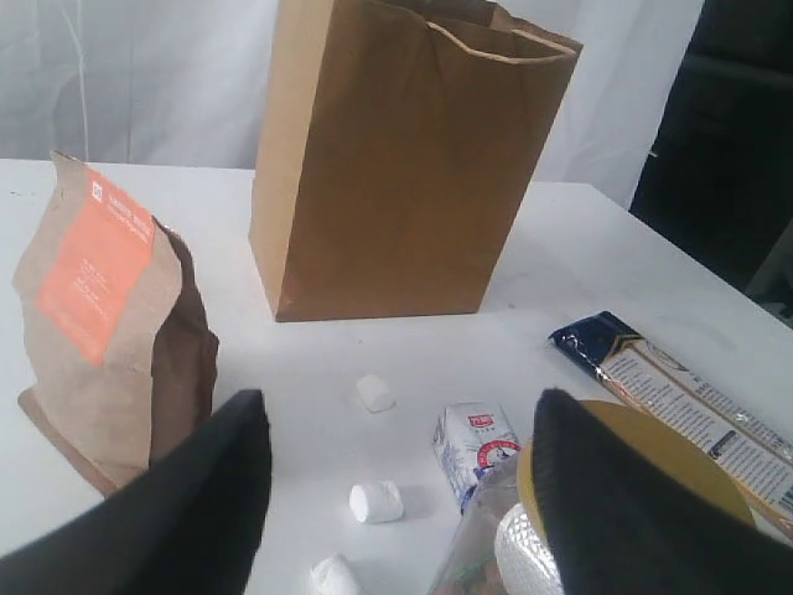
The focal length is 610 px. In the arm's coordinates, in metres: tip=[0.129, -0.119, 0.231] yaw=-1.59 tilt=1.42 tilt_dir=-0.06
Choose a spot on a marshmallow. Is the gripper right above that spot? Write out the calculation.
Marshmallow: pixel (376, 502)
Where the gripper would land: below the image
Error right in the image ≈ 0.046 m
Error up in the image ≈ 0.176 m
Image right, in the arm's axes = (cos(yaw), sin(yaw)) = (cos(-1.59), sin(-1.59)) = (-0.019, -1.000)
Image up, in the arm's axes = (-sin(yaw), cos(yaw)) = (1.000, -0.019)
Move = error right × image right + error up × image up = 0.046 × (-0.019, -1.000) + 0.176 × (1.000, -0.019) = (0.175, -0.049) m
New position = tip + move = (0.129, -0.119) + (0.175, -0.049) = (0.304, -0.168) m
Distance to move = √(0.175² + (-0.049)²) = 0.182 m
Lined up (within 0.02 m)? 0.182 ≥ 0.02, so no
